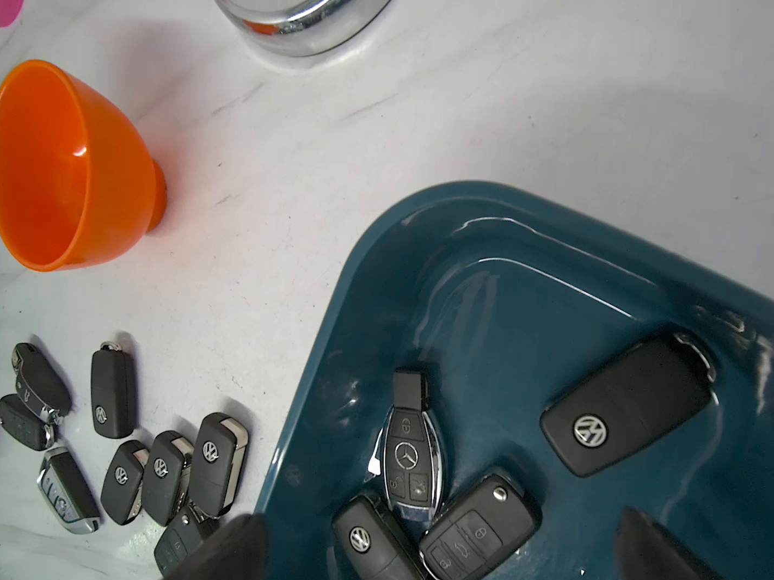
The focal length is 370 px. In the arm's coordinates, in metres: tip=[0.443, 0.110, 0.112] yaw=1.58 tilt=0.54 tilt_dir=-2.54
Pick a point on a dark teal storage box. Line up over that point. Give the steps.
Dark teal storage box: pixel (325, 361)
Where the gripper would land: (499, 430)
Gap right in the image ≈ -0.058 m
Gap up in the image ≈ 0.037 m
Image right, in the arm's axes = (cos(yaw), sin(yaw)) = (cos(1.58), sin(1.58)) = (-0.009, 1.000)
Image up, in the arm's axes = (-sin(yaw), cos(yaw)) = (-1.000, -0.009)
Move = gap right × image right + gap up × image up = -0.058 × (-0.009, 1.000) + 0.037 × (-1.000, -0.009) = (-0.036, -0.058) m
New position = tip + move = (0.443, 0.110) + (-0.036, -0.058) = (0.407, 0.052) m
Distance to move = √((-0.036)² + (-0.058)²) = 0.068 m
Lined up already (within 0.02 m)? 0.068 ≥ 0.02, so no
